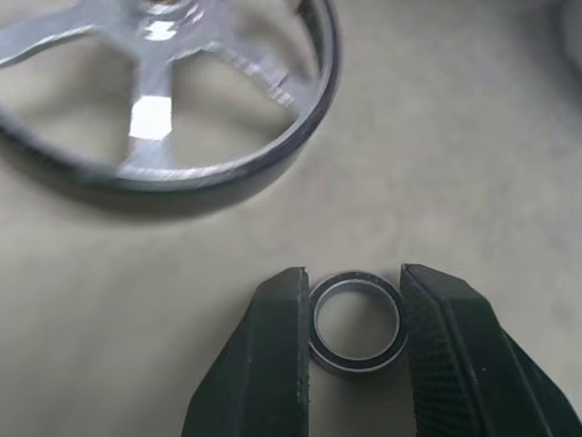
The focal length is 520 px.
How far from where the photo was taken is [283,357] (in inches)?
2.75

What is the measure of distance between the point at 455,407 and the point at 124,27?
0.274ft

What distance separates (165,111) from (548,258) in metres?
0.08

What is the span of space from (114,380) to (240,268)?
0.03 m

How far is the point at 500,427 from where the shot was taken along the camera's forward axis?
5.8cm

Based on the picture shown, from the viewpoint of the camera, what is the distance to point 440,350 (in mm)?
72

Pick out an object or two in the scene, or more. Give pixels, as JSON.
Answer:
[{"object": "tiny thin metal ring", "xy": [356, 336]}]

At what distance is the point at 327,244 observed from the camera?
0.11m

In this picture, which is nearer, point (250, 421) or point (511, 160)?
point (250, 421)

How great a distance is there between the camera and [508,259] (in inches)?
4.29

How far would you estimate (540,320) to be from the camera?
103 millimetres

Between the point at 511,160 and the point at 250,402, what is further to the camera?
the point at 511,160

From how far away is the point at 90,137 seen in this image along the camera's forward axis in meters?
0.11

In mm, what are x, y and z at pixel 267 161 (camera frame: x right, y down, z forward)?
(-4, -11, 100)

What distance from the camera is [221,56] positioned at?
102mm

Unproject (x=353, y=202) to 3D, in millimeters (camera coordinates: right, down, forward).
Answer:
(13, -3, 112)

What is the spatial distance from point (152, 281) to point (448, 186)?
0.219 ft

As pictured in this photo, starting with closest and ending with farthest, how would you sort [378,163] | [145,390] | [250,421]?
[250,421]
[145,390]
[378,163]
